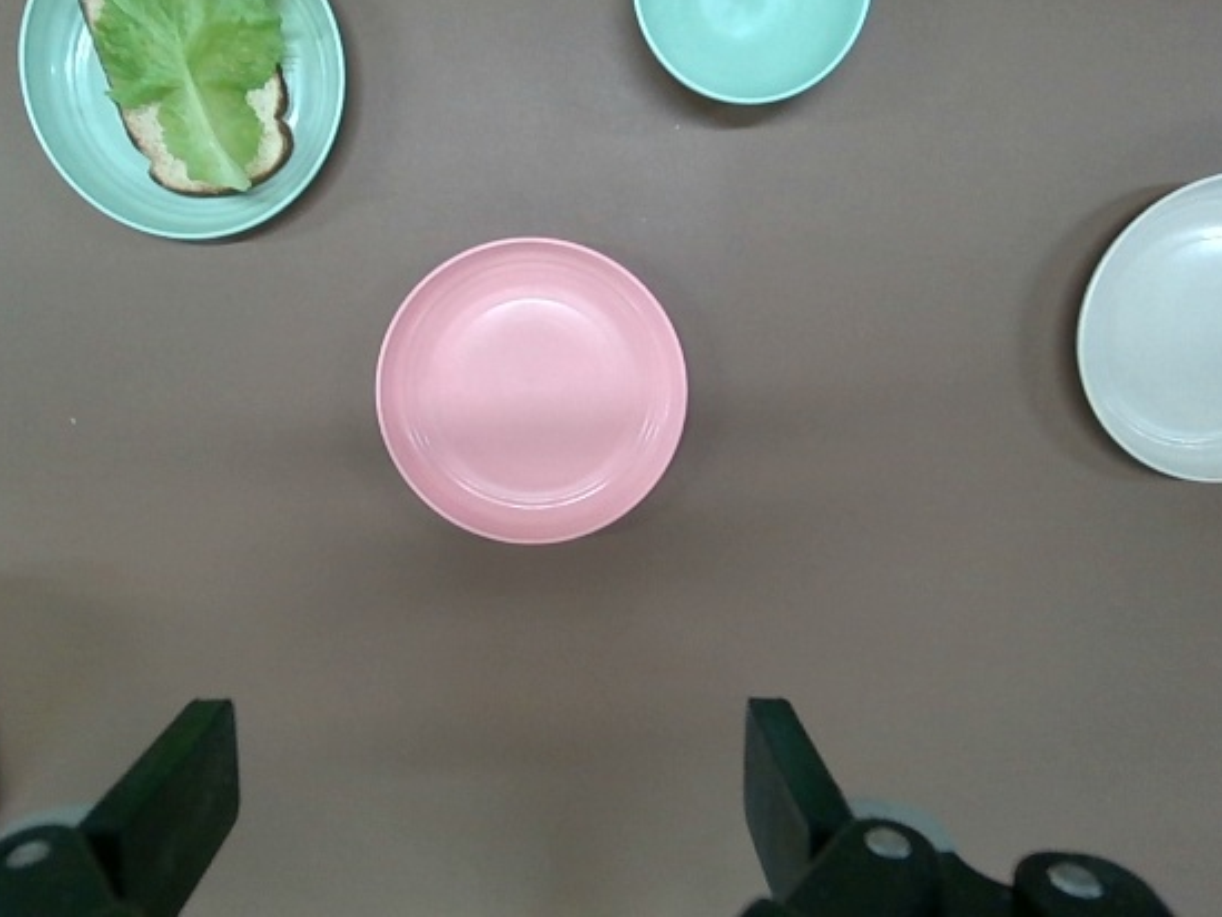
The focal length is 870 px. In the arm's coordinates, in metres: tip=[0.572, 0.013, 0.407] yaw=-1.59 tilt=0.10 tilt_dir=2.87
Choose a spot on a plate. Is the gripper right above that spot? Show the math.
Plate: pixel (533, 388)
Going straight down, the gripper lands at: (548, 368)
Error right in the image ≈ -0.010 m
Error up in the image ≈ -0.013 m
Image right, in the arm's axes = (cos(yaw), sin(yaw)) = (cos(-1.59), sin(-1.59)) = (-0.019, -1.000)
Image up, in the arm's axes = (-sin(yaw), cos(yaw)) = (1.000, -0.019)
Move = error right * image right + error up * image up = -0.010 * (-0.019, -1.000) + (-0.013) * (1.000, -0.019) = (-0.013, 0.010) m
Goal = tip + move = (0.572, 0.013) + (-0.013, 0.010) = (0.559, 0.023) m
Distance to move = sqrt((-0.013)^2 + 0.010^2) = 0.016 m
Lined up (within 0.02 m)? 0.016 < 0.02, so yes
